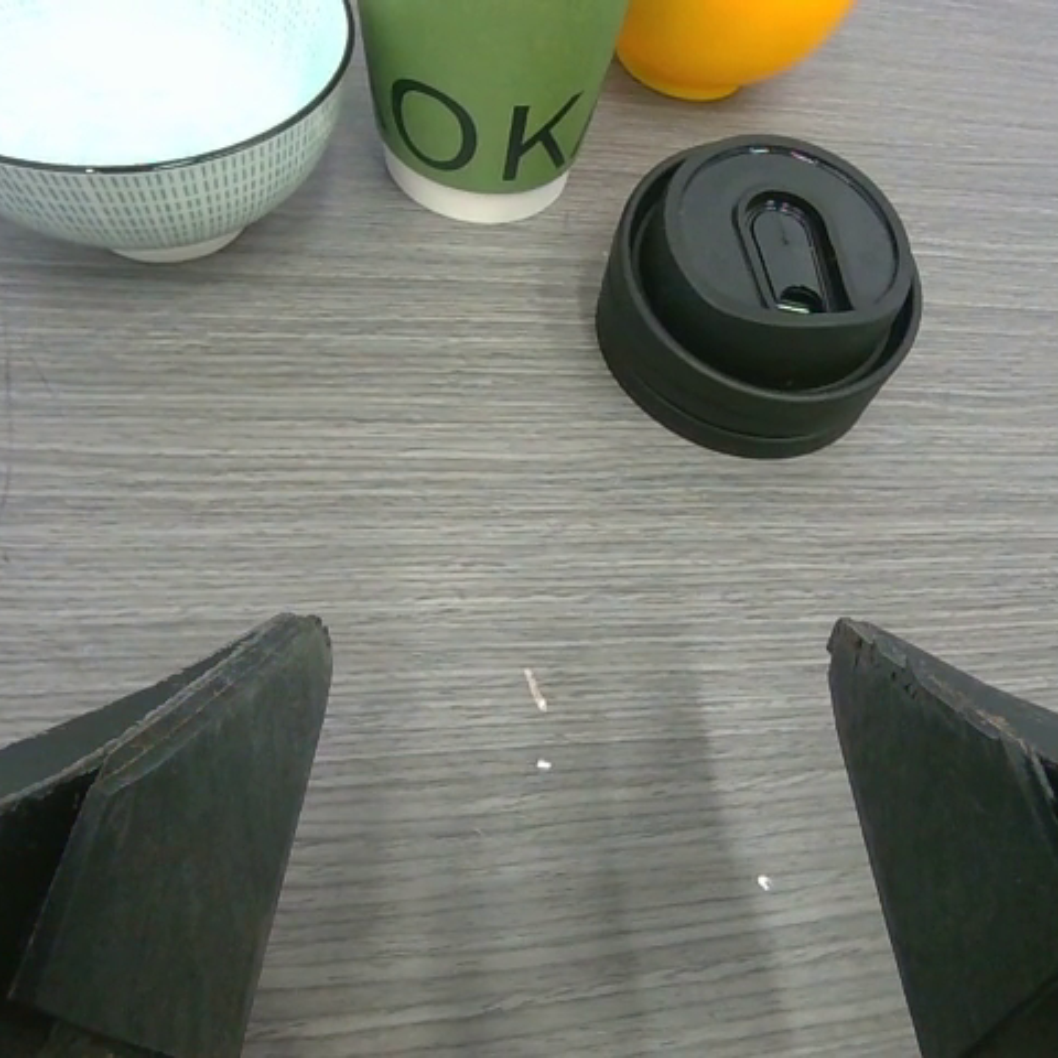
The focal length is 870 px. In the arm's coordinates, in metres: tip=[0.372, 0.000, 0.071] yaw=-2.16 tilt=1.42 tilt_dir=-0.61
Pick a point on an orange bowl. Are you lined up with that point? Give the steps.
Orange bowl: at (693, 49)
Spot straight below the gripper: (543, 741)
Offset right in the picture ≈ 0.039 m
Offset up in the picture ≈ 0.219 m
Picture right, in the arm's axes = (cos(yaw), sin(yaw)) = (cos(-2.16), sin(-2.16)) = (-0.556, -0.831)
Picture up, in the arm's axes = (-sin(yaw), cos(yaw)) = (0.831, -0.556)
Move = offset right × picture right + offset up × picture up = 0.039 × (-0.556, -0.831) + 0.219 × (0.831, -0.556) = (0.160, -0.154) m
Goal = tip + move = (0.372, 0.000) + (0.160, -0.154) = (0.532, -0.154) m
Distance to move = √(0.160² + (-0.154)²) = 0.222 m
Lined up (within 0.02 m)? 0.222 ≥ 0.02, so no
